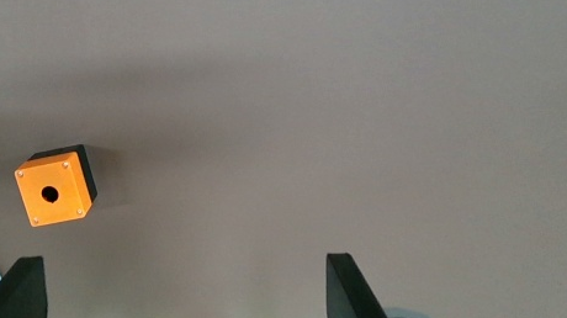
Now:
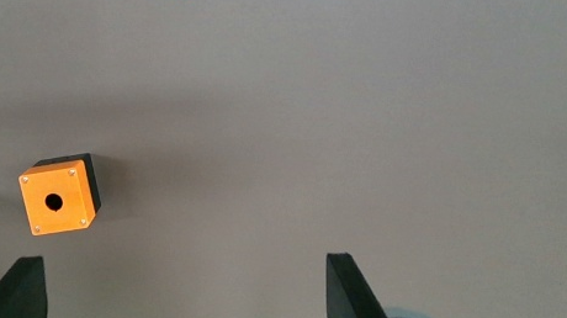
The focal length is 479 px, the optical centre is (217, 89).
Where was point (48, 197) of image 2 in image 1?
[44, 190]
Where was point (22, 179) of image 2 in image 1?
[18, 173]
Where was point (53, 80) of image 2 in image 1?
[42, 75]
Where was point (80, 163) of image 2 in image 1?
[74, 155]
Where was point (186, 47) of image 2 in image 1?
[172, 36]
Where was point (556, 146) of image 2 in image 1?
[542, 117]
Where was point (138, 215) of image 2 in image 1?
[134, 201]
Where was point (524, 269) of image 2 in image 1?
[512, 237]
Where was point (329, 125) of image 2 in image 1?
[317, 106]
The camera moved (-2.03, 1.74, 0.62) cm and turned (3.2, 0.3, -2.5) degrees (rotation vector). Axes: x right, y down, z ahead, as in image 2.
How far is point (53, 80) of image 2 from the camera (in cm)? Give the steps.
Match in image 1: (42, 75)
Lens distortion: small
With the camera's turn undone = (42, 75) rotated by (-3.2, -0.3, 2.5) degrees = (39, 94)
Disparity in x = 39 - 53 = -14 px
Pixels from centre = 39 - 217 = -178 px
Depth = (focal length * move right - pixels from centre * move ahead) / disparity = (479 * (-2.03) - (-178) * 0.62) / (-14) = (-972.37 - (-110.36)) / (-14) = -862.01 / (-14) = 61.6 cm
